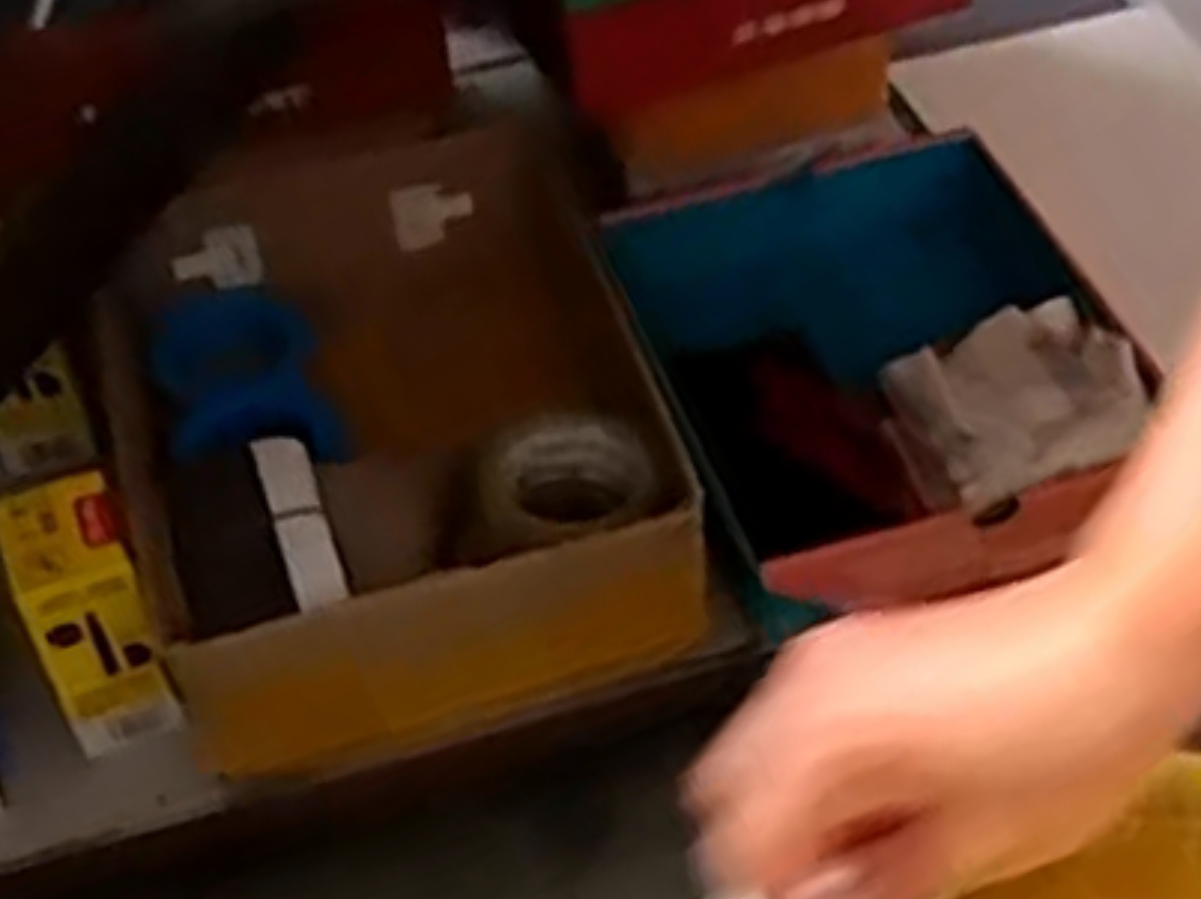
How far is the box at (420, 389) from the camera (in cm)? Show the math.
Edge pixels: (291, 154), (483, 732)
True size ~ 34.5 cm
Apparent size = sqrt((483 - 291)**2 + (732 - 154)**2) = 609 px
Focal length ~ 1720 px
Distance from the camera = focal length * true size / apparent size = 1720 * 34.5 / 609 = 97.4 cm
